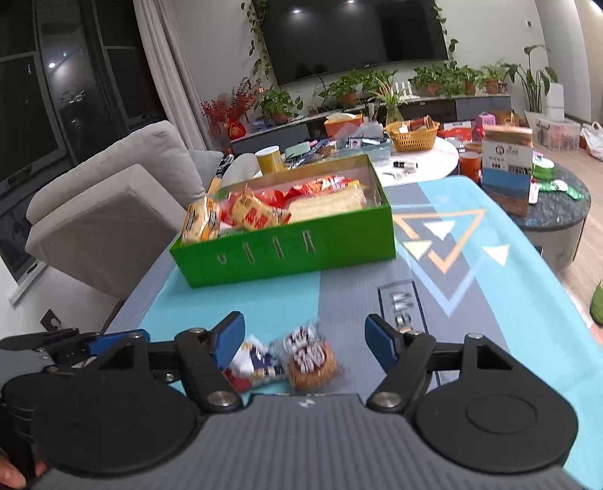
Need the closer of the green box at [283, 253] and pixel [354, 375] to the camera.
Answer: pixel [354, 375]
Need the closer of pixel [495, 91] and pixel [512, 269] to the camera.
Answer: pixel [512, 269]
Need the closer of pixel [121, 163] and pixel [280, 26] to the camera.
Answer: pixel [121, 163]
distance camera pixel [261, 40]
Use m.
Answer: approx. 1.918 metres
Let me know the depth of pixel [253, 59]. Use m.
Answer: approx. 2.016 metres
